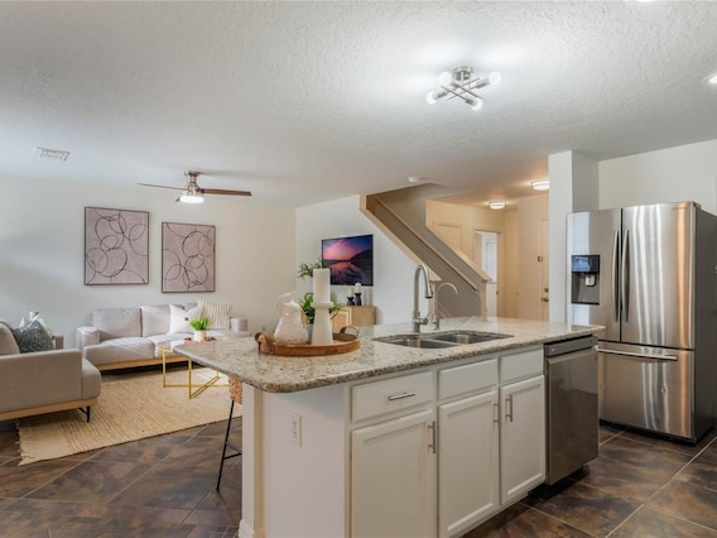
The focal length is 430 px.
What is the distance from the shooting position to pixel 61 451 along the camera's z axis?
10.3ft

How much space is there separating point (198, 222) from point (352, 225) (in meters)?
2.39

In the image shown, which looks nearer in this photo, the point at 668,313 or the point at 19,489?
the point at 19,489

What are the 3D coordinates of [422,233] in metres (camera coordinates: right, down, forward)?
(1.05, -0.59, 7.11)

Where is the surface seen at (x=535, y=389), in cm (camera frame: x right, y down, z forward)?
(100, 68, 243)

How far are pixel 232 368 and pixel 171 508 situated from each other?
1.33 m

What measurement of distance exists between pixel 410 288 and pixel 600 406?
8.78 ft

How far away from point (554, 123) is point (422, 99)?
1.14 metres

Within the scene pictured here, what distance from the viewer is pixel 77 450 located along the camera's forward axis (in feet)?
10.3

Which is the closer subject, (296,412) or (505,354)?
(296,412)

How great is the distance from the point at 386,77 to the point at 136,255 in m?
4.97

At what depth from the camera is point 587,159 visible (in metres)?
4.16

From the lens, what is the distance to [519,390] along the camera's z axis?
7.60 feet

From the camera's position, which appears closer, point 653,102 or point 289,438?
point 289,438

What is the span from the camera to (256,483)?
78.9 inches

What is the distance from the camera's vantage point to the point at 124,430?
3.53 meters

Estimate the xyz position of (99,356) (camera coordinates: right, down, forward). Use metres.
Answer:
(-3.09, 1.04, 5.10)

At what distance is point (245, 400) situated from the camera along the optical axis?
81.6 inches

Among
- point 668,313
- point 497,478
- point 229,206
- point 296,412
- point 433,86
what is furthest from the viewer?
point 229,206

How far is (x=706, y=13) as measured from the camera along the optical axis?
1870 mm

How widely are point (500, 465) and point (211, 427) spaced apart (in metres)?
2.45

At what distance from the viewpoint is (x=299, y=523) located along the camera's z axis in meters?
1.77

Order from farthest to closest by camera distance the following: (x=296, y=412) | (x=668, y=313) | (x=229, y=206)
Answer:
(x=229, y=206), (x=668, y=313), (x=296, y=412)
